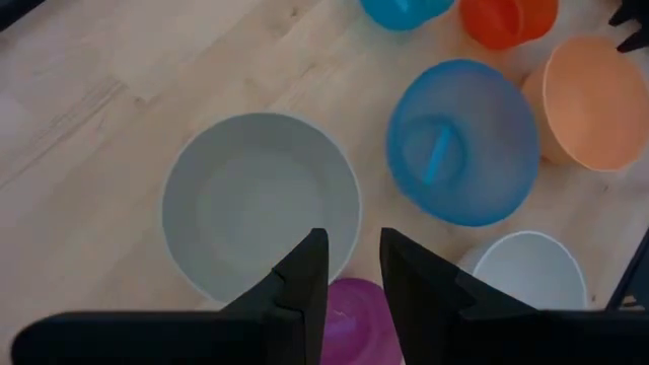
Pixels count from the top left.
the blue bowl located at (462, 148) width (inches):
6.8
foreground pick, the grey bowl located at (262, 186) vs the blue bowl located at (462, 148):
grey bowl
the grey bowl located at (262, 186) to the blue bowl located at (462, 148) straight line (inches):
9.6
